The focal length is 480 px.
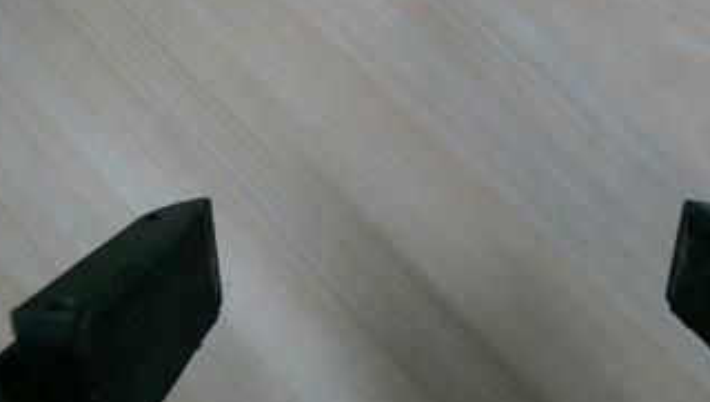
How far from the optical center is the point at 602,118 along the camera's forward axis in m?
0.14

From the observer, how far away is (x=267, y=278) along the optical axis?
5.64 inches

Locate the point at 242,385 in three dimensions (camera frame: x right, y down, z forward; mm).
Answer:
(-31, 52, 140)

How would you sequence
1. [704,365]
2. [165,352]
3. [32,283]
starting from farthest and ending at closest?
1. [32,283]
2. [704,365]
3. [165,352]

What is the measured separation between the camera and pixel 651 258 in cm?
12.8

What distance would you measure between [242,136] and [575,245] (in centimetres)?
10.4

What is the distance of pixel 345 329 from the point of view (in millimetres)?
138

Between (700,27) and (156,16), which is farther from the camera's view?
(156,16)

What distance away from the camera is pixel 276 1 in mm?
157

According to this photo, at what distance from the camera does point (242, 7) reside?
158 millimetres

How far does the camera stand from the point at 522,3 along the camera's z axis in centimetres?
14.4

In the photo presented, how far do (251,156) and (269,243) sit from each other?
2.7cm

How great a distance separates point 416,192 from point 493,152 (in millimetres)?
26

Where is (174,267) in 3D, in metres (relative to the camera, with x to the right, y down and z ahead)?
(-0.028, 0.010, 0.078)

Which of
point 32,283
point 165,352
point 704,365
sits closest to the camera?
point 165,352

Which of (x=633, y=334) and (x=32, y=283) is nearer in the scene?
(x=633, y=334)

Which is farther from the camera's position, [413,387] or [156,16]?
[156,16]

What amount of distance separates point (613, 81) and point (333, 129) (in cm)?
8.5

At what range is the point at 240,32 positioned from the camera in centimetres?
15.7

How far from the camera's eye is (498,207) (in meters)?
0.14

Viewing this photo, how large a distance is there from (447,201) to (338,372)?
5.7cm

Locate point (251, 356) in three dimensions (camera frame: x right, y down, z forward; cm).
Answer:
(-2.9, 4.4, 14.0)

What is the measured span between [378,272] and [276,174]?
0.04 metres
